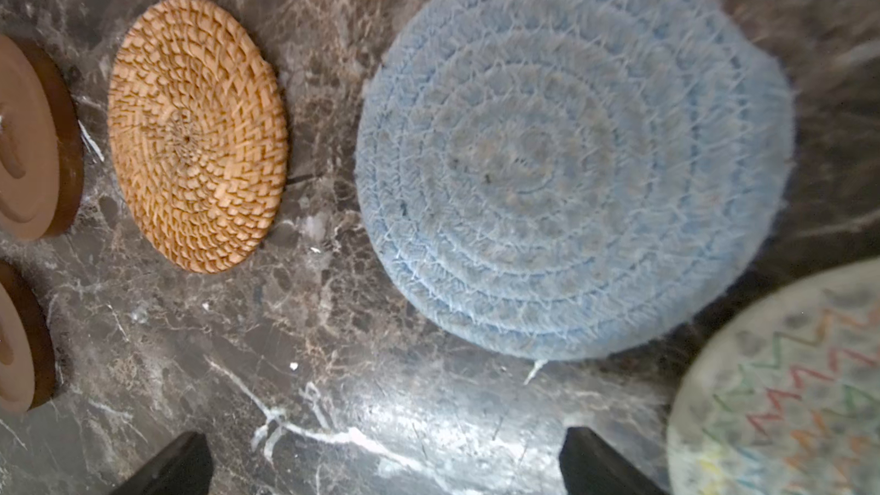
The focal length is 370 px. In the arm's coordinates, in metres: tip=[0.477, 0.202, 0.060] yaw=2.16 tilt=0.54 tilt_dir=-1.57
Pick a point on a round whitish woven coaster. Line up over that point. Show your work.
Round whitish woven coaster: pixel (799, 415)
Spot straight below the gripper: (434, 371)
Gap right in the image ≈ 0.091 m
Gap up in the image ≈ 0.012 m (as if seen from straight overhead; perspective puts the point's pixel below the landing spot)
Image right, in the arm's axes = (cos(yaw), sin(yaw)) = (cos(2.16), sin(2.16)) = (-0.556, 0.831)
Image up, in the arm's axes = (-sin(yaw), cos(yaw)) = (-0.831, -0.556)
Move = gap right · image right + gap up · image up = 0.091 · (-0.556, 0.831) + 0.012 · (-0.831, -0.556) = (-0.061, 0.069) m
New position = tip + move = (0.477, 0.202) + (-0.061, 0.069) = (0.416, 0.271) m
Length of the move = √((-0.061)² + 0.069²) = 0.092 m
Lined up to begin with (within 0.02 m)? 0.092 ≥ 0.02, so no
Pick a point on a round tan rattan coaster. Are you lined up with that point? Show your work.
Round tan rattan coaster: pixel (196, 132)
Spot straight below the gripper: (434, 371)
Gap right in the image ≈ -0.104 m
Gap up in the image ≈ 0.080 m
Image right, in the arm's axes = (cos(yaw), sin(yaw)) = (cos(2.16), sin(2.16)) = (-0.556, 0.831)
Image up, in the arm's axes = (-sin(yaw), cos(yaw)) = (-0.831, -0.556)
Move = gap right · image right + gap up · image up = -0.104 · (-0.556, 0.831) + 0.080 · (-0.831, -0.556) = (-0.009, -0.131) m
New position = tip + move = (0.477, 0.202) + (-0.009, -0.131) = (0.468, 0.071) m
Length of the move = √((-0.009)² + (-0.131)²) = 0.131 m
Lined up (within 0.02 m)? 0.131 ≥ 0.02, so no
